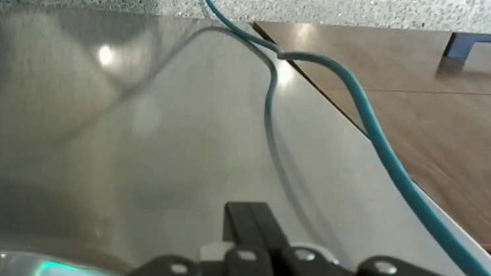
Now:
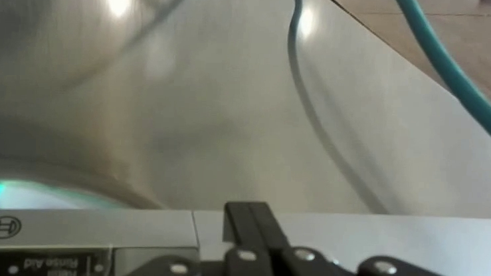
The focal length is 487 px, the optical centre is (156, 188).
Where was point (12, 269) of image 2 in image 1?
out of view
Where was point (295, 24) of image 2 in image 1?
[271, 97]
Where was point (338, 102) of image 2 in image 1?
[306, 176]
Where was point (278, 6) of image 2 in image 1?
[255, 71]
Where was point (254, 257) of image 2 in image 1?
on the gripper
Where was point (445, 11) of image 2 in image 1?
[402, 85]
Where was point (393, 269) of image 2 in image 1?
on the gripper
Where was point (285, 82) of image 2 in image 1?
[260, 155]
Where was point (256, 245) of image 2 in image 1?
on the gripper
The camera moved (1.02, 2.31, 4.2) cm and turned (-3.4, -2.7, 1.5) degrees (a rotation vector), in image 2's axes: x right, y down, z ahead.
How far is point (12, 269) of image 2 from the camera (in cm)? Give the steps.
Match in image 1: out of view, so can't triangulate
Depth ≈ 16.3 cm
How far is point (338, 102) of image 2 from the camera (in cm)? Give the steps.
Match in image 1: (306, 176)
Lens distortion: small
Without the rotation = (306, 176) rotated by (3.4, 2.7, -1.5) degrees = (331, 142)
Shift in y = 142 − 102 = 40 px
Pixels from centre = 142 − 188 = -46 px
Depth = (focal length × move down − pixels from centre × move ahead) / shift = (487 × 2.31 − (-46) × 4.2) / 40 = (1124.97 − (-193.2)) / 40 = 1318.17 / 40 = 33.0 cm
